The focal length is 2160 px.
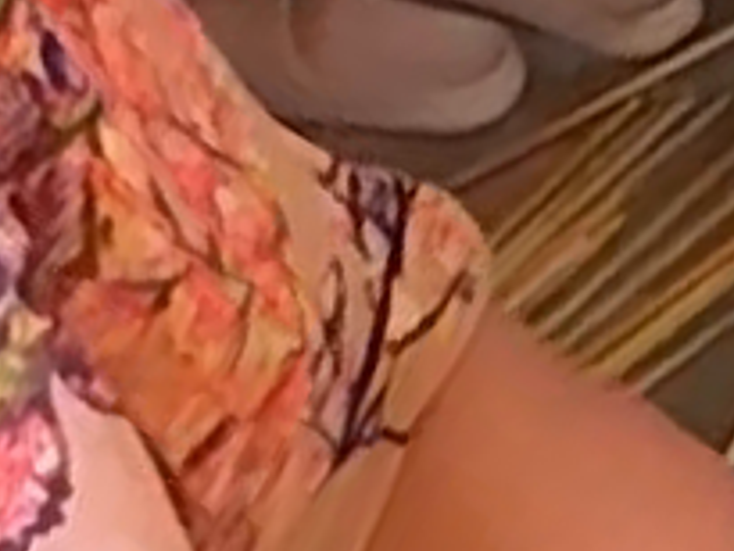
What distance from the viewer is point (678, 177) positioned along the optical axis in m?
1.234

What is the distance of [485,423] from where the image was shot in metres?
0.371

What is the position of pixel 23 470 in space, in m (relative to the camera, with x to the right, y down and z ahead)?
(-0.033, 0.019, 0.214)

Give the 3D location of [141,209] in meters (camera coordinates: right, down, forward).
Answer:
(-0.025, -0.007, 0.240)

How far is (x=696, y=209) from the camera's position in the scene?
122.3cm

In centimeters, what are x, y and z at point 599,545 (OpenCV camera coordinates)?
(3.9, 4.5, 35.8)

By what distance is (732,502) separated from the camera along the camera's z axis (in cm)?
37.1

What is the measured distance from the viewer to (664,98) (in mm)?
1243

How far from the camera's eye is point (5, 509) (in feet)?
0.701

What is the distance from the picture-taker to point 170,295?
0.801ft

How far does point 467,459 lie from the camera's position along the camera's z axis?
0.368 m
